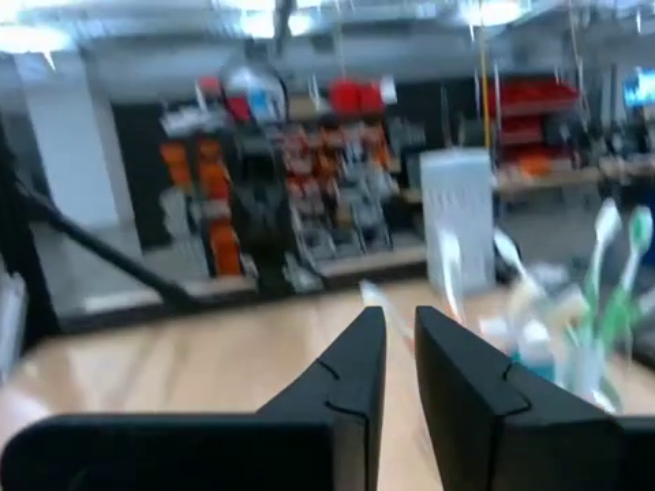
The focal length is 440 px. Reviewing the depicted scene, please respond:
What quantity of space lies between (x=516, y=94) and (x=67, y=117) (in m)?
4.223

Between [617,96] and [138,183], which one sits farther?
[617,96]

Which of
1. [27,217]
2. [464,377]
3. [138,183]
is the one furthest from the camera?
[138,183]

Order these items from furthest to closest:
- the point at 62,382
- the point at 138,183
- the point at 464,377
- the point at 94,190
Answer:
the point at 94,190
the point at 138,183
the point at 62,382
the point at 464,377

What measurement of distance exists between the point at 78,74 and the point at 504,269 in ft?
14.932

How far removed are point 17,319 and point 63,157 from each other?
423.8 cm

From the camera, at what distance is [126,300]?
788mm

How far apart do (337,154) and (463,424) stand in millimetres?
2280

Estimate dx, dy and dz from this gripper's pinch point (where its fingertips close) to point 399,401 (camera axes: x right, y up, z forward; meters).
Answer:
(0.054, -0.135, 0.322)

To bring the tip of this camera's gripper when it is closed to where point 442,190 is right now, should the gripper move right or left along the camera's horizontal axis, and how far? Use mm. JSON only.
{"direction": "right", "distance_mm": 156}

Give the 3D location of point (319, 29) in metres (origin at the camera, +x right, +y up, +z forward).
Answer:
(-0.067, 2.141, 4.375)

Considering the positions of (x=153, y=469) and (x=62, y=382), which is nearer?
(x=153, y=469)

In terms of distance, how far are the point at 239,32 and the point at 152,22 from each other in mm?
775

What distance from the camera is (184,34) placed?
162.08 inches

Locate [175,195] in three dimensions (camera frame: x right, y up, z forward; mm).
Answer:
(-932, 307, 2786)

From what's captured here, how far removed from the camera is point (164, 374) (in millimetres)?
551

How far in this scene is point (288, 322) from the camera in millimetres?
657

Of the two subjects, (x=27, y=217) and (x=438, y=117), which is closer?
(x=27, y=217)

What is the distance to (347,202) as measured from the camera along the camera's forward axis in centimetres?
237.1

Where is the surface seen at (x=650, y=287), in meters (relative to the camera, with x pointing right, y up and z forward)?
(1.967, -0.253, 2.541)

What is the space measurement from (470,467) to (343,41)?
15.660ft

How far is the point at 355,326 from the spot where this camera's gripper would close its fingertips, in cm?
2.1

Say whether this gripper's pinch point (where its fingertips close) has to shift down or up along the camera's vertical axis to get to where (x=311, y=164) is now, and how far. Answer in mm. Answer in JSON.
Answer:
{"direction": "up", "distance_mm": 444}

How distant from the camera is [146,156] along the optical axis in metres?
3.859

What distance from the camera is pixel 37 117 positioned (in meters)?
4.216

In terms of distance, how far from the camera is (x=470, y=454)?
0.222 feet

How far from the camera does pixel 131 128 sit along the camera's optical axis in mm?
3836
